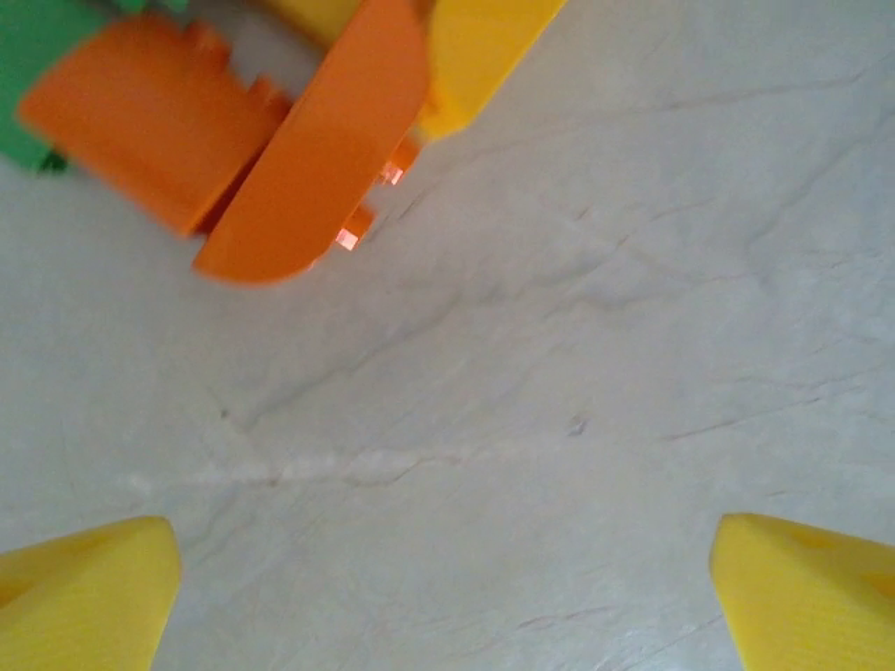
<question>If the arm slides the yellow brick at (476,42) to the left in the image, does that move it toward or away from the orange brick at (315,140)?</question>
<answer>Toward.</answer>
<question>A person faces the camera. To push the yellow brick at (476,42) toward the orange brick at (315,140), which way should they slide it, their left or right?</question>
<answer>Right.</answer>
